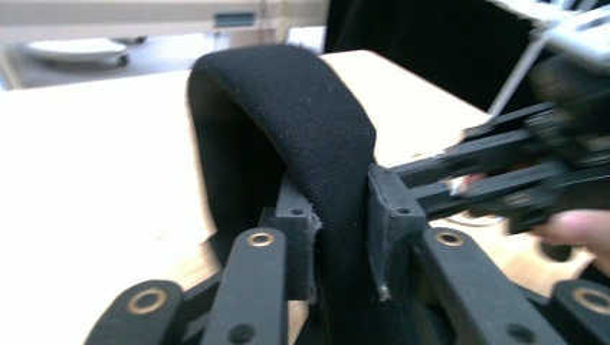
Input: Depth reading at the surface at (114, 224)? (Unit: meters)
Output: About 0.272m from the camera.
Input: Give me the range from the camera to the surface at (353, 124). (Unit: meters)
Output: Its depth is about 0.103m.
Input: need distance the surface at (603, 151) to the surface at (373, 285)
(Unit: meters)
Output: I'd say 0.143m.
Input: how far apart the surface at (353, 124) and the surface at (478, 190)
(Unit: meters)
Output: They're about 0.100m apart.
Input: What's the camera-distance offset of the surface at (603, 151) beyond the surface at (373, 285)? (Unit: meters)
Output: Around 0.049m, I think.
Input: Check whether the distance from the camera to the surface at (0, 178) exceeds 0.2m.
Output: yes
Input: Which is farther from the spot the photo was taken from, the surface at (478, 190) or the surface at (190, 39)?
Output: The surface at (190, 39) is farther.
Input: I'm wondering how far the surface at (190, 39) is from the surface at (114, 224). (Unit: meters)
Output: I get 1.957m.
